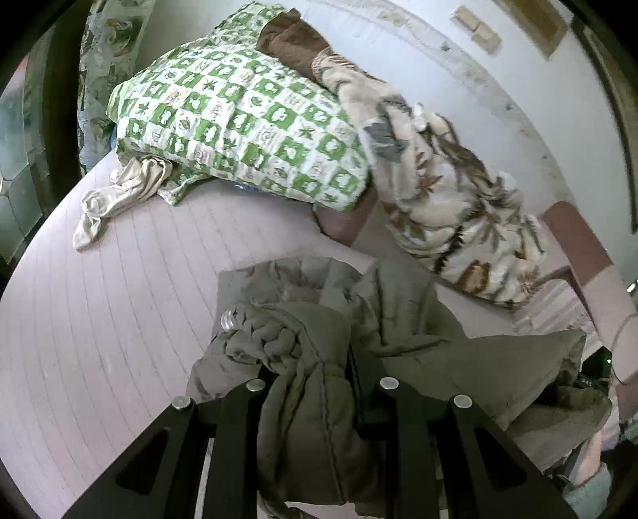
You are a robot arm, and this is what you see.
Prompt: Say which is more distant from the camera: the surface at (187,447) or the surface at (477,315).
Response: The surface at (477,315).

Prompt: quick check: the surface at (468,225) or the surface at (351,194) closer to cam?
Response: The surface at (351,194).

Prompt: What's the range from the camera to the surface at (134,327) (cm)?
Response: 24.5 cm.

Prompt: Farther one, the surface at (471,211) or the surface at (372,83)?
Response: The surface at (471,211).

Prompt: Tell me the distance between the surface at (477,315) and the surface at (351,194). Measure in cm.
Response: 57.4 cm.

